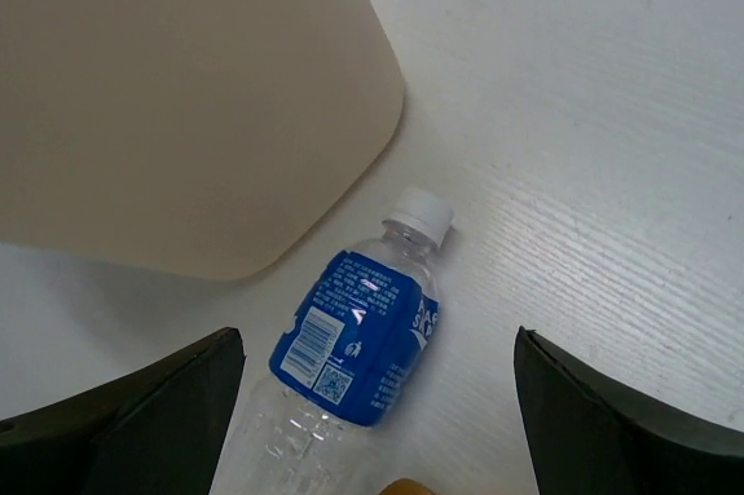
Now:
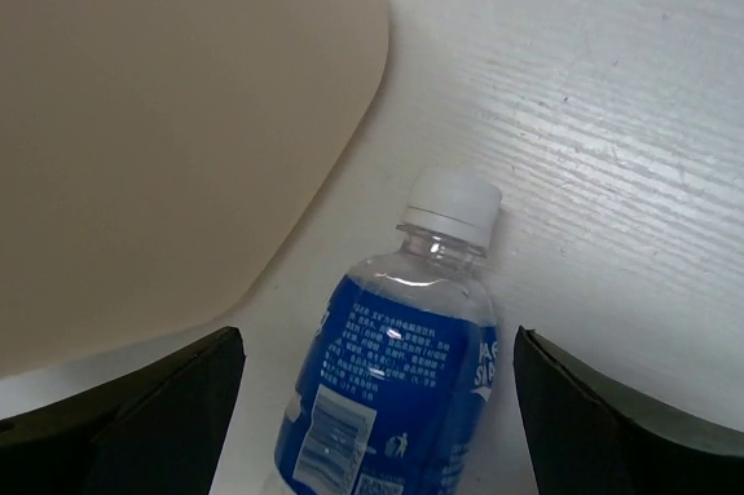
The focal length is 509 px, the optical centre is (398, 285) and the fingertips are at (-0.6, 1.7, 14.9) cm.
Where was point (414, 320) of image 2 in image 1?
[379, 270]
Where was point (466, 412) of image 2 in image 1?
[404, 344]
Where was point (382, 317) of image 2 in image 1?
[359, 265]
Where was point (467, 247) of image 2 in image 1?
[425, 240]
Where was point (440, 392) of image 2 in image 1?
[388, 320]
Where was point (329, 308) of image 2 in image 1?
[327, 265]
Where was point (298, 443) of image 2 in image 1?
[288, 346]
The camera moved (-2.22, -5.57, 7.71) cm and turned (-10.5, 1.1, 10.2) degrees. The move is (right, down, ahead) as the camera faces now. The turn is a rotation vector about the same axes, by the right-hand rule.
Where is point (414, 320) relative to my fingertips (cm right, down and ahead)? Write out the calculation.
In image 1: (379, 270)
Lens distortion: small
With the camera's turn undone = (379, 270) rotated by (10.5, -1.1, -10.2) degrees = (358, 180)
Parallax in y = 180 - 320 = -140 px
Pixels from centre = 180 - 285 = -105 px
Depth = (focal length * move down - pixels from centre * move ahead) / parallax = (509 * (-5.57) - (-105) * 7.71) / (-140) = (-2835.13 - (-809.55)) / (-140) = -2025.58 / (-140) = 14.5 cm
Right of the camera = (x - centre x) * depth / focal length = (414 - 398) * 14.5 / 509 = 0.5 cm
Down from the camera = (y - centre y) * depth / focal length = (320 - 285) * 14.5 / 509 = 1.0 cm
Offset = (right, down, depth) - fingertips = (0.5, 1.0, 14.5) - (-0.6, 1.7, 14.9) = (1.1, -0.7, -0.4) cm
Between the fingers? yes
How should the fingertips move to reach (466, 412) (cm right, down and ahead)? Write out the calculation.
In image 1: (404, 344)
Lens distortion: small
With the camera's turn undone = (404, 344) rotated by (10.5, -1.1, -10.2) degrees = (396, 250)
Parallax in y = 250 - 412 = -162 px
Pixels from centre = 250 - 285 = -35 px
Depth = (focal length * move down - pixels from centre * move ahead) / parallax = (509 * (-5.57) - (-35) * 7.71) / (-162) = (-2835.13 - (-269.85)) / (-162) = -2565.28 / (-162) = 15.8 cm
Right of the camera = (x - centre x) * depth / focal length = (466 - 398) * 15.8 / 509 = 2.1 cm
Down from the camera = (y - centre y) * depth / focal length = (412 - 285) * 15.8 / 509 = 3.9 cm
Offset = (right, down, depth) - fingertips = (2.1, 3.9, 15.8) - (-0.6, 1.7, 14.9) = (2.7, 2.2, 0.9) cm
Between the fingers? no
